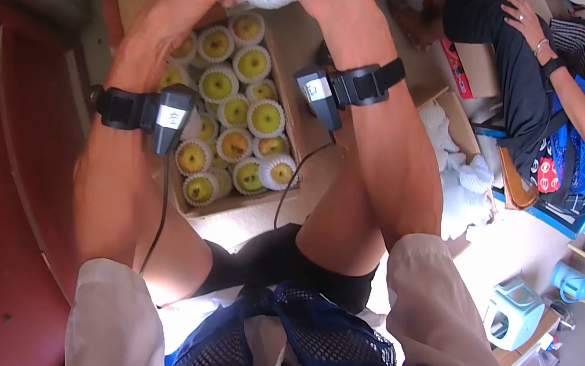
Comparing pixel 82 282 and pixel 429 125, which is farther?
pixel 429 125

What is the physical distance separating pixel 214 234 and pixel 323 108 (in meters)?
0.635

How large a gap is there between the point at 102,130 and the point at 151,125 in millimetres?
49

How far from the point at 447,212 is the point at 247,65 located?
63.7 centimetres

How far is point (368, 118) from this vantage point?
24.9cm

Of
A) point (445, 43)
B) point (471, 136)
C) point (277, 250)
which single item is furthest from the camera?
point (445, 43)

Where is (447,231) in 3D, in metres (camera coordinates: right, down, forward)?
(0.448, 0.137, 0.678)

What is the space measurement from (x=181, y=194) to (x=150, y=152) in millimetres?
311

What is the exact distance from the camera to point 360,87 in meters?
0.231

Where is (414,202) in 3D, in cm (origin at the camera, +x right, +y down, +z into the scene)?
(12.8, 2.0, 26.2)

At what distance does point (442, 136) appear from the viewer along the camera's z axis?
23.43 inches

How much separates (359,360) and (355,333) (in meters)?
0.058

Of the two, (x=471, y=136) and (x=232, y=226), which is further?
(x=232, y=226)

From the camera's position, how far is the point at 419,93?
72.7 centimetres

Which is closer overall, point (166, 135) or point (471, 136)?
point (166, 135)

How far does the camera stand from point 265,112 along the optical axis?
52.6 centimetres

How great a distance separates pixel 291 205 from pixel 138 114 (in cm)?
62.5

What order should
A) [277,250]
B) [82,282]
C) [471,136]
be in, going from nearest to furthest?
[82,282]
[277,250]
[471,136]

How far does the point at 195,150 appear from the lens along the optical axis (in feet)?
1.806

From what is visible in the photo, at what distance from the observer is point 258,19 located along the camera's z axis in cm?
48.0

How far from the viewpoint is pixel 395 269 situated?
0.262 m

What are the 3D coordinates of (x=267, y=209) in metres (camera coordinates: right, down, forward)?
(-0.072, 0.077, 0.789)

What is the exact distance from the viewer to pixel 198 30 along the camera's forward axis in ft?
1.526
